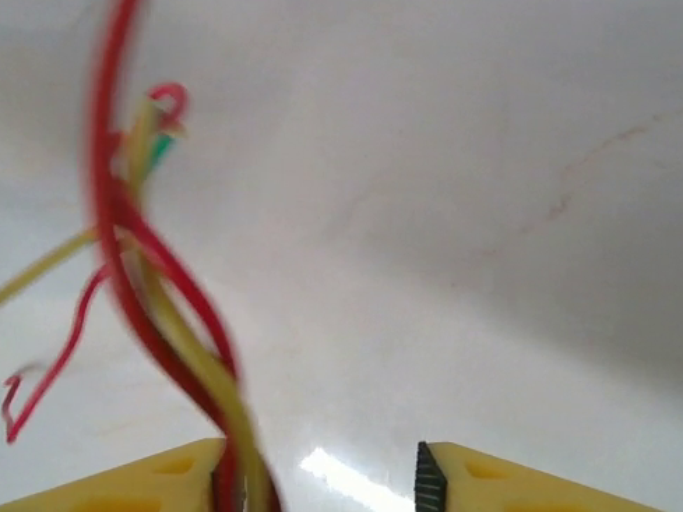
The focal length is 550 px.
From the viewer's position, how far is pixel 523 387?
0.130 m

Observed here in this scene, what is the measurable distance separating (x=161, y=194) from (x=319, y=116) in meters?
0.065

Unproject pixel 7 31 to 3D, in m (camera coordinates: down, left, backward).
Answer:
(-0.096, 0.142, -0.229)

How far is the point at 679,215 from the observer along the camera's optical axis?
11.5 centimetres

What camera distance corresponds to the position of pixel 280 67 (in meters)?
0.162

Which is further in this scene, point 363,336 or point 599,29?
point 363,336

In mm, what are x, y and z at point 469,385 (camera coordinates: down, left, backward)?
(32, -32, -136)

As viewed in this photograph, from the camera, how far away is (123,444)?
197mm

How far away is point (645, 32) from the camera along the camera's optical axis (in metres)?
0.118

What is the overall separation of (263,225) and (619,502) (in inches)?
4.71

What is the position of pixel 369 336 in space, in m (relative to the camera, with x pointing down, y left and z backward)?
(0.022, -0.007, -0.149)

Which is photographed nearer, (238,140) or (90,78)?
(238,140)

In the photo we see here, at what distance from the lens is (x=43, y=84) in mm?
217

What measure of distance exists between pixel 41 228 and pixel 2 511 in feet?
0.591

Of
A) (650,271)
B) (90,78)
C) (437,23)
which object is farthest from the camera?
(90,78)

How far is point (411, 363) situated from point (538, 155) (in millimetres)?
60

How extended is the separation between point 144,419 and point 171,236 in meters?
0.067

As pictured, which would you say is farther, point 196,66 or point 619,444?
point 196,66

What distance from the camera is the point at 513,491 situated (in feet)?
0.236

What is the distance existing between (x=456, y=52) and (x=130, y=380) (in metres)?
0.153

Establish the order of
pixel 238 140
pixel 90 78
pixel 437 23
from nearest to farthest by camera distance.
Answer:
pixel 437 23 → pixel 238 140 → pixel 90 78

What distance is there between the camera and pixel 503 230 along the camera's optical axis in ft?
0.433

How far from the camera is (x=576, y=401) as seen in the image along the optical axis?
12.4cm
